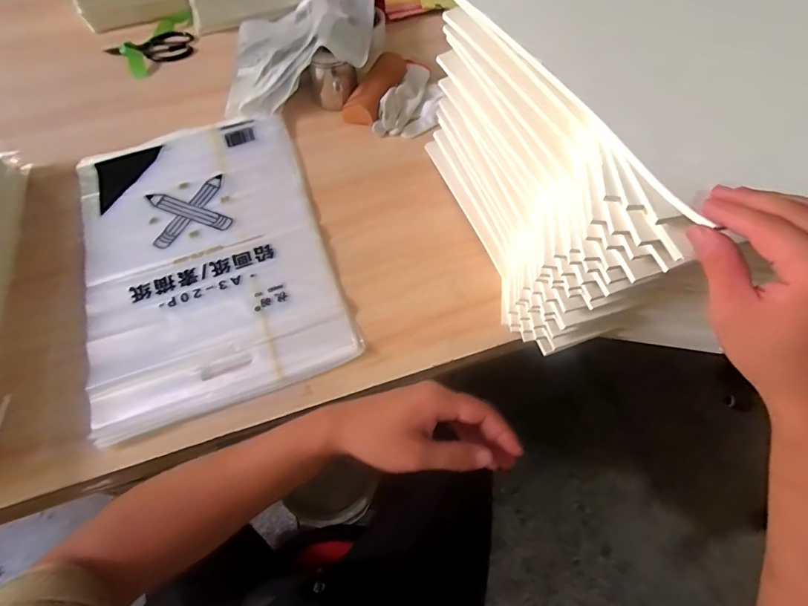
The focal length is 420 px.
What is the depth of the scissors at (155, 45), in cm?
84.1
